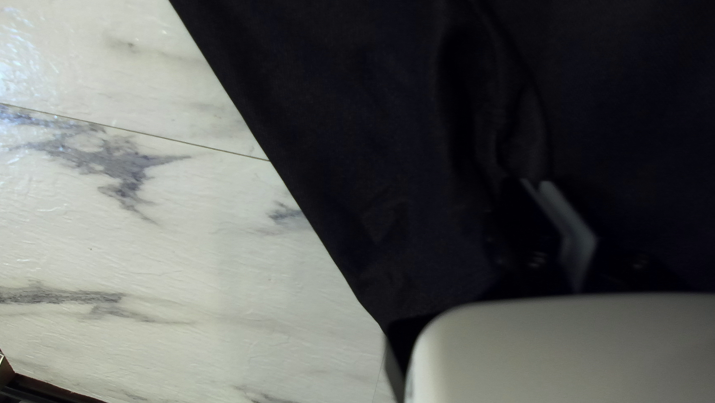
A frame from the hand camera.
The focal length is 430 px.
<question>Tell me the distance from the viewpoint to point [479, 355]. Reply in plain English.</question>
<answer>From the lens, point [479, 355] is about 7.1 cm away.</answer>
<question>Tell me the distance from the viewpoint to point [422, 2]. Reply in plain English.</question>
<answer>From the lens, point [422, 2] is about 14.0 cm away.</answer>
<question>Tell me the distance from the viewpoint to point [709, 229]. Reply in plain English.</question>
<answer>From the lens, point [709, 229] is about 16.2 cm away.</answer>
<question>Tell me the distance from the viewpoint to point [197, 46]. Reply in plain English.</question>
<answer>From the lens, point [197, 46] is about 16.3 cm away.</answer>
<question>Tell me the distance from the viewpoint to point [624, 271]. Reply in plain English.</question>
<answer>From the lens, point [624, 271] is about 12.4 cm away.</answer>
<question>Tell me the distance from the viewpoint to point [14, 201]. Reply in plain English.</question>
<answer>From the lens, point [14, 201] is about 24.7 cm away.</answer>
